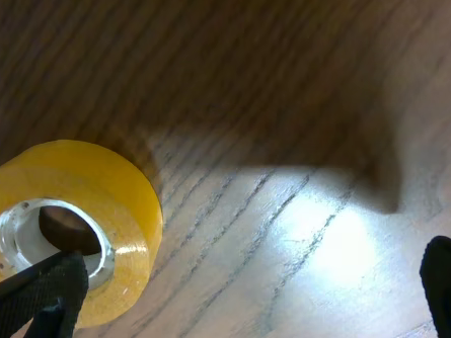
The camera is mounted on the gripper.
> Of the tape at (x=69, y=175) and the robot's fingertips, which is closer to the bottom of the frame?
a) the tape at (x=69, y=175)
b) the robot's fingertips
b
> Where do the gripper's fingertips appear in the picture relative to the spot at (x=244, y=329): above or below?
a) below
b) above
b
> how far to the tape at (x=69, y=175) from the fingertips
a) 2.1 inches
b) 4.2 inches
a
